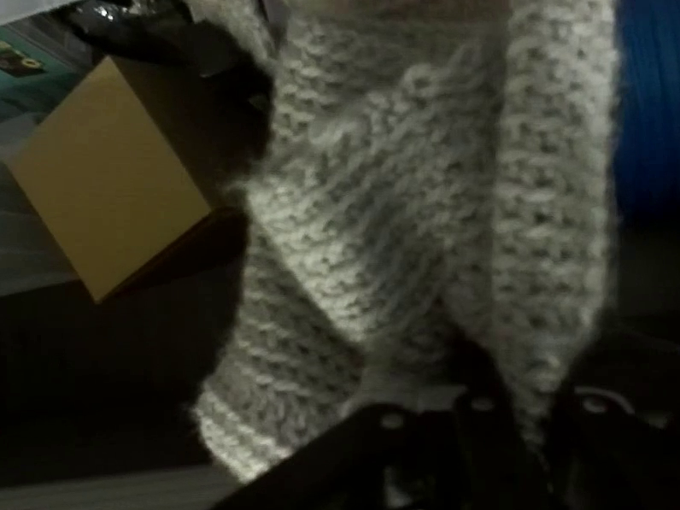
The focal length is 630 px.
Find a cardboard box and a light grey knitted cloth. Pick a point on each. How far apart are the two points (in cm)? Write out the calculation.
Cardboard box: pixel (129, 165), depth ≈ 34.1 cm
Light grey knitted cloth: pixel (429, 189), depth ≈ 14.5 cm
Offset across the image ≈ 15.9 cm
Depth offset = 34.1 - 14.5 = 19.6 cm
Distance = √(offset across the image² + depth offset²) = √(15.9² + 19.6²) = 25.2 cm
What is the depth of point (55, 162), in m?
0.356
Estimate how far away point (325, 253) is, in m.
0.149
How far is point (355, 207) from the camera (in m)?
0.147
